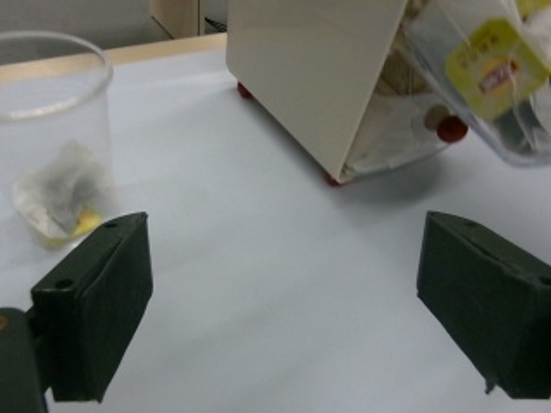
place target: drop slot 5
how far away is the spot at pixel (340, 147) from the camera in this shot ~23.3 cm
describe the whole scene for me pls The gripper is over a white table with nothing between its two dark fingers. A clear plastic cup with something in the bottom stands on the left, and a beige dispenser-like case with a clear bin sits at the back right. The edge of the table and a grey area are visible behind them.
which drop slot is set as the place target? Drop slot 5
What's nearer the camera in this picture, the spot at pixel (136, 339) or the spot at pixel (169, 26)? the spot at pixel (136, 339)
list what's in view A clear plastic cup with a tea bag in it, a beige dispenser with red feet, a clear bin holding a yellow tea packet, a white tabletop and two dark gripper fingers.
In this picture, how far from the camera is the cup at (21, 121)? ~14.3 cm
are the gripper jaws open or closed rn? The jaws are open, with a wide gap between them.
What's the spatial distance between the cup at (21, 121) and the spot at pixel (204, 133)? ~15.4 cm
